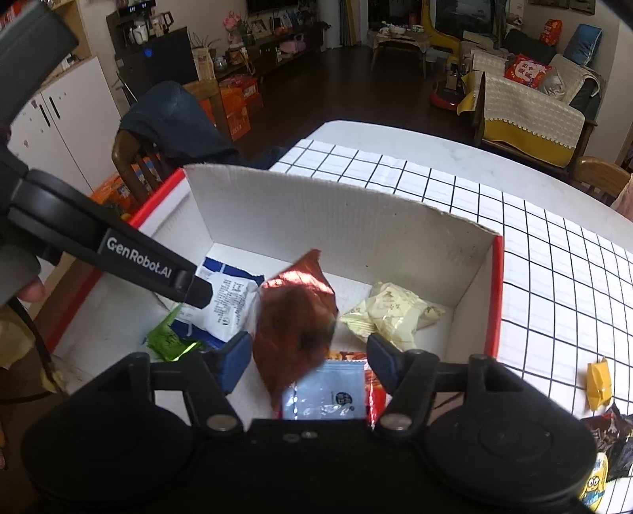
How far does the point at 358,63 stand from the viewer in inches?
111.66

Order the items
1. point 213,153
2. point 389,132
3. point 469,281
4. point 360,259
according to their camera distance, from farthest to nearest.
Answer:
1. point 213,153
2. point 389,132
3. point 360,259
4. point 469,281

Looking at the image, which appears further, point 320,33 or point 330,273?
point 320,33

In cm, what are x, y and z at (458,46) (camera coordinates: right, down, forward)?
(205.7, -309.9, 282.1)

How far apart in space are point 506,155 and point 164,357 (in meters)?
2.06

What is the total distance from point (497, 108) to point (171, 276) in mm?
1921

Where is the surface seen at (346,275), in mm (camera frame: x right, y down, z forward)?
(34, 6, 284)

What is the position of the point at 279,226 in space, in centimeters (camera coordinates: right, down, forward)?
(-2.9, -4.0, 26.8)

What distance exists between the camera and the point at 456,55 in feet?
9.34

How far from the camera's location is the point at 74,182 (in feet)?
4.02

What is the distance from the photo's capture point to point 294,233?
0.27 meters

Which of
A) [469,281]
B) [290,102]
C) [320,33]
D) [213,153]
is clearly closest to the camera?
[469,281]

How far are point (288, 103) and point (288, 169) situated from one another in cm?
218.0

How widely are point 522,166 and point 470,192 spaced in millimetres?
170

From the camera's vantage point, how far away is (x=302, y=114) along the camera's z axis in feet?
6.64

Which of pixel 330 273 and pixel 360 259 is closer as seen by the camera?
pixel 360 259

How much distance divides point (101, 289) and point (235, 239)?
154 millimetres

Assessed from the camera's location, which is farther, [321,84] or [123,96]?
[321,84]

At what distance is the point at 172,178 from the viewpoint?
0.24 meters

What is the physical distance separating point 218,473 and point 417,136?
52.4cm

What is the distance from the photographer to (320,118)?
6.481ft

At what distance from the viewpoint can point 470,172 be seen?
0.38m

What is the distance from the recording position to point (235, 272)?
0.857 feet
